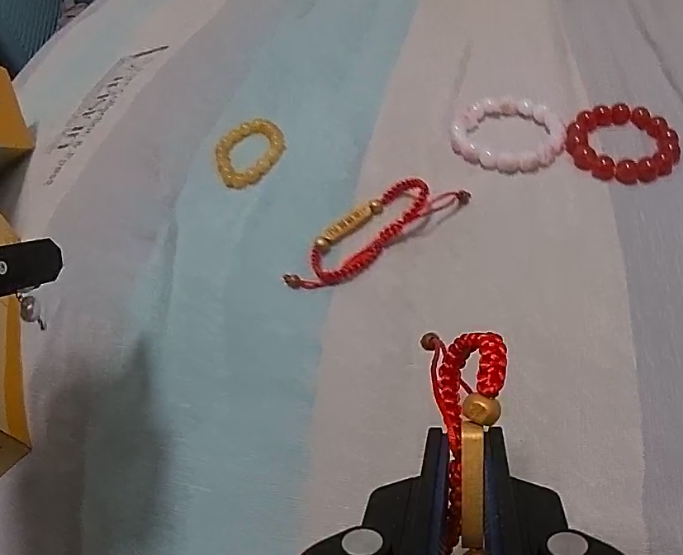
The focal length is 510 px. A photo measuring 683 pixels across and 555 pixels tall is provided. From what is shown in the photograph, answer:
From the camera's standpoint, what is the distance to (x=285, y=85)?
1.363 ft

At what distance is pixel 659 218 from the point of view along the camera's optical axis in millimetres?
233

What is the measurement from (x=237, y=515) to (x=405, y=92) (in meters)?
0.300

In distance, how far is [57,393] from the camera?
0.293 metres

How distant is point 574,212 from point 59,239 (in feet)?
1.276

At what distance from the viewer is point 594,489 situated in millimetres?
173

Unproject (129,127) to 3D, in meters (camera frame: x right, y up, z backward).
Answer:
(-0.219, 0.149, -0.465)

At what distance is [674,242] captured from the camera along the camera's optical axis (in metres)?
0.222

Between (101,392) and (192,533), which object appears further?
(101,392)

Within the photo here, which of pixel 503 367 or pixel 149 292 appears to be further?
pixel 149 292

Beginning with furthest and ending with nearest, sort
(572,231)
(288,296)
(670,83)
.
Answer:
(670,83), (288,296), (572,231)

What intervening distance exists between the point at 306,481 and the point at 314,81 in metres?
0.318

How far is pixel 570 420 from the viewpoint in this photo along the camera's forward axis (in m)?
0.192

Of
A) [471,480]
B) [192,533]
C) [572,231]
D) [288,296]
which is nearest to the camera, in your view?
[471,480]

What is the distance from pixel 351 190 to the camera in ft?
1.005

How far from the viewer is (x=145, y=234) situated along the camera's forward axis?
1.142 feet

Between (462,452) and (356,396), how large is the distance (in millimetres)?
127

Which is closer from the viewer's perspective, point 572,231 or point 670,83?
point 572,231

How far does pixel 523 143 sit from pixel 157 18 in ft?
2.178

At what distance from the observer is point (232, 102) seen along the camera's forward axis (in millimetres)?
425

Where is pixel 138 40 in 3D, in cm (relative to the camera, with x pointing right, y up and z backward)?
(-32.0, 34.7, -65.7)

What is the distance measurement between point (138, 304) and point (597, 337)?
268 millimetres

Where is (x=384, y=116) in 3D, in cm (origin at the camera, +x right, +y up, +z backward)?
(2.6, 11.3, -34.5)
